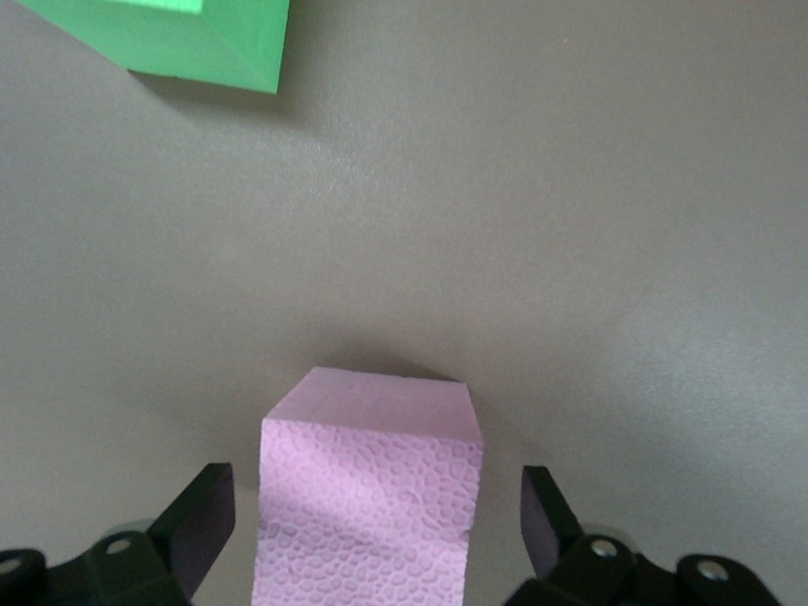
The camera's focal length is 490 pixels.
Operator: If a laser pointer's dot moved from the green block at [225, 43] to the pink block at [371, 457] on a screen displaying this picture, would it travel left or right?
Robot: Right.
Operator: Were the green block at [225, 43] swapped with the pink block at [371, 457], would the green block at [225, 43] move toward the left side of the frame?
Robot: No.
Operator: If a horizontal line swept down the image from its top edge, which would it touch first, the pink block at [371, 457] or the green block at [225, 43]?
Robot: The green block.
